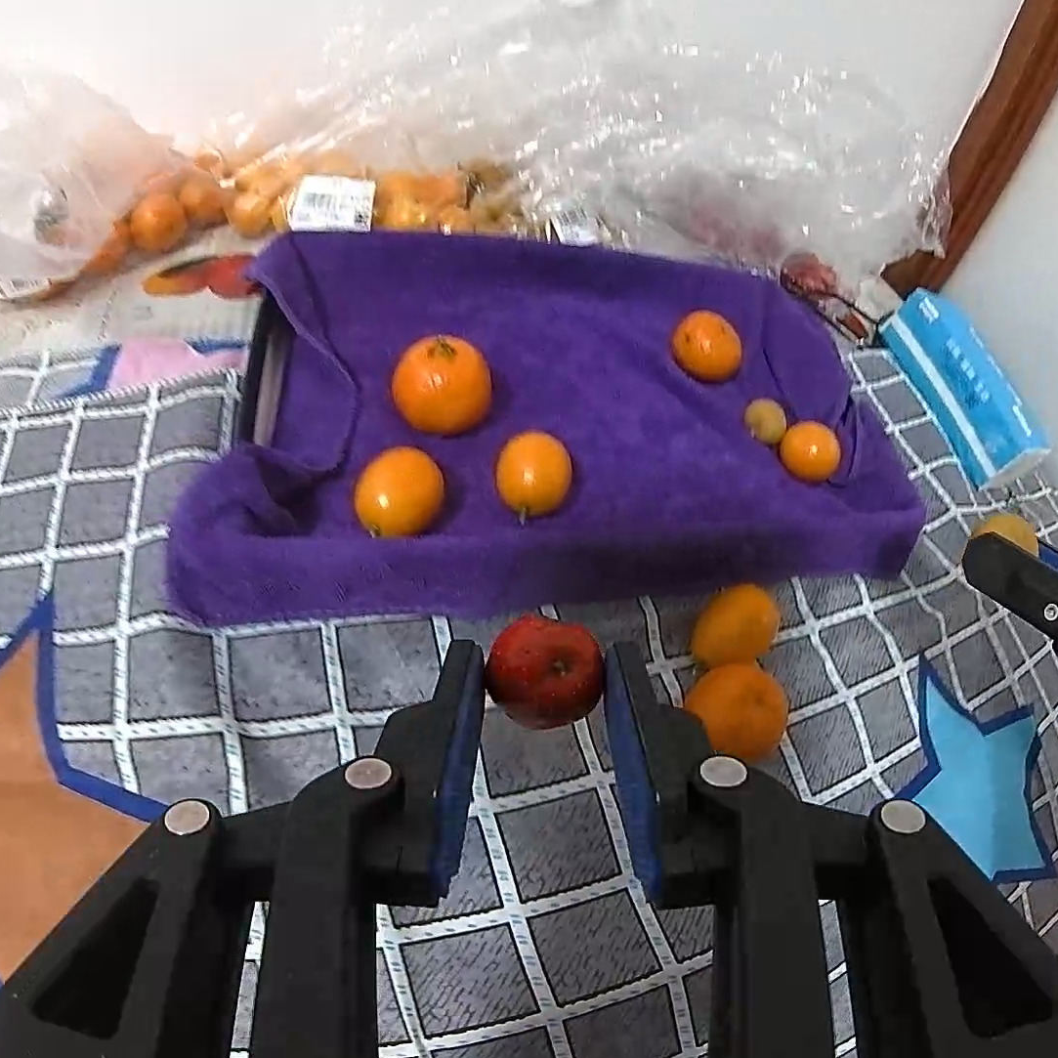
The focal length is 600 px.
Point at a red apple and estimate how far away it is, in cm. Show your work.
Pixel: (543, 667)
Endpoints: (530, 727), (559, 622)
Apparent size = √((559 - 530)² + (727 - 622)²) = 109 px
True size ≈ 2.2 cm
Depth = focal length × true size / apparent size = 600 × 2.2 / 109 = 12.1 cm
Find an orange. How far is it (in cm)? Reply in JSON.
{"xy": [739, 703], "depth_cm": 20.1}
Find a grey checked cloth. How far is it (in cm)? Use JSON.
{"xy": [522, 923], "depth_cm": 16.0}
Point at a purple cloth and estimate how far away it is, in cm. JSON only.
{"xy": [679, 500], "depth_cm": 28.1}
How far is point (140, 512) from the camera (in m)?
0.21
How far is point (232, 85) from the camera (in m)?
0.31
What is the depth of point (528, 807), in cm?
18.7
